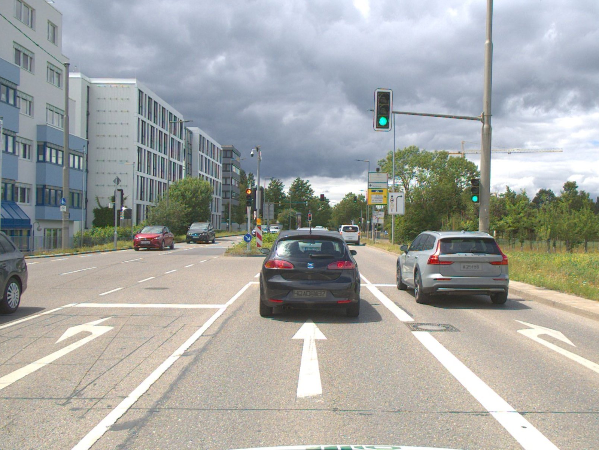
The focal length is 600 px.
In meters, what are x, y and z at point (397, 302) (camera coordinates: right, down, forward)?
(2.05, 1.54, 12.63)

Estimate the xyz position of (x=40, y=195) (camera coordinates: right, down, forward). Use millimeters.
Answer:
(-23308, -2540, 55389)

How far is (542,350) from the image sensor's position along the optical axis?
761 cm

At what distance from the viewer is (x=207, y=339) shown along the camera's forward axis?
8.21m

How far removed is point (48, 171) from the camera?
180 ft

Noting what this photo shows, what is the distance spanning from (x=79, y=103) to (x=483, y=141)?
64.4 metres

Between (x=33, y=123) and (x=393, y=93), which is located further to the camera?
(x=33, y=123)

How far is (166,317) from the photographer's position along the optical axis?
10.2 m

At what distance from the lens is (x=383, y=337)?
841 centimetres

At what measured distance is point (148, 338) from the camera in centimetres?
836

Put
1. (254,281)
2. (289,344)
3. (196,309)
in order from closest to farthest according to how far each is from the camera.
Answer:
(289,344) → (196,309) → (254,281)

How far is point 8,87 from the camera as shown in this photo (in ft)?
158

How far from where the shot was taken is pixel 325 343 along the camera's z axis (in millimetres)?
7995

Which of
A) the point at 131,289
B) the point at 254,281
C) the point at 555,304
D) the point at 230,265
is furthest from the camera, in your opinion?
the point at 230,265

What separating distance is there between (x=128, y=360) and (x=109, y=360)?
0.68ft

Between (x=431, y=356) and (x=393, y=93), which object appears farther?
(x=393, y=93)

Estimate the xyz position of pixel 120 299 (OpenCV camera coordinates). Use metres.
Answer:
(-3.72, 1.48, 12.76)

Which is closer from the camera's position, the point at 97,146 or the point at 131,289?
the point at 131,289

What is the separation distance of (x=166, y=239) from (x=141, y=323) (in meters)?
28.3

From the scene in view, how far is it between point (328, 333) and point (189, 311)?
341 centimetres

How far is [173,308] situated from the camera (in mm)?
11342

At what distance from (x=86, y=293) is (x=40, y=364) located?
7505mm

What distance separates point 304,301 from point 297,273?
0.47m
